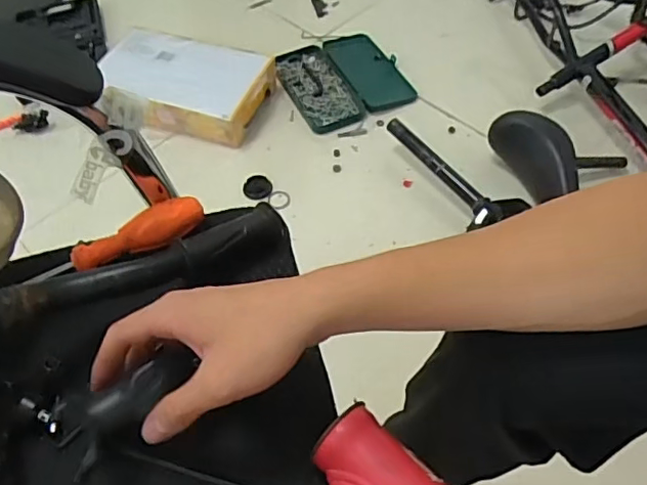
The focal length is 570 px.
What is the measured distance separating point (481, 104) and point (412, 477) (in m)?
1.25

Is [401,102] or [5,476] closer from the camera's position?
[5,476]

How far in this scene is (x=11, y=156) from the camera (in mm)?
982

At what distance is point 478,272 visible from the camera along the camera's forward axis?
311mm

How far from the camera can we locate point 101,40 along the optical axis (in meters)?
1.33

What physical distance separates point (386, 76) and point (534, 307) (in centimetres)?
103.2

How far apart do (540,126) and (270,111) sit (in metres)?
0.51

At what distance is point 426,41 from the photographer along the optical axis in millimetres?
1390

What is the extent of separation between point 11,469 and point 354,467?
0.22 metres

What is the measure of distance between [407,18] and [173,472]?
132.8cm

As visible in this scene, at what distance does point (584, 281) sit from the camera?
30.4 cm

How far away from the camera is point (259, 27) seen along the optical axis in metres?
1.47

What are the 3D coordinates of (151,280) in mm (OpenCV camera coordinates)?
(-119, 27, 388)

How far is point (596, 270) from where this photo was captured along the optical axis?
0.992 feet

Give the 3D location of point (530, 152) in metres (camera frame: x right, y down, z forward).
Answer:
(0.369, -0.160, 1.054)

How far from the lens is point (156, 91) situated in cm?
116.9

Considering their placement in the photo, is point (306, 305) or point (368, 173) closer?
point (306, 305)

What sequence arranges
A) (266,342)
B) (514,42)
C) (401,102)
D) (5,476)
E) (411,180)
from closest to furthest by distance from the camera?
(266,342) → (5,476) → (411,180) → (401,102) → (514,42)

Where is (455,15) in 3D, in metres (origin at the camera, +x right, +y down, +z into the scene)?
(0.318, -0.551, 1.419)

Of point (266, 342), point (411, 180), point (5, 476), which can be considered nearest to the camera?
point (266, 342)

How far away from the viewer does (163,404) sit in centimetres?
31.9

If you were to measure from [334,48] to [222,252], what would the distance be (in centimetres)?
98.7
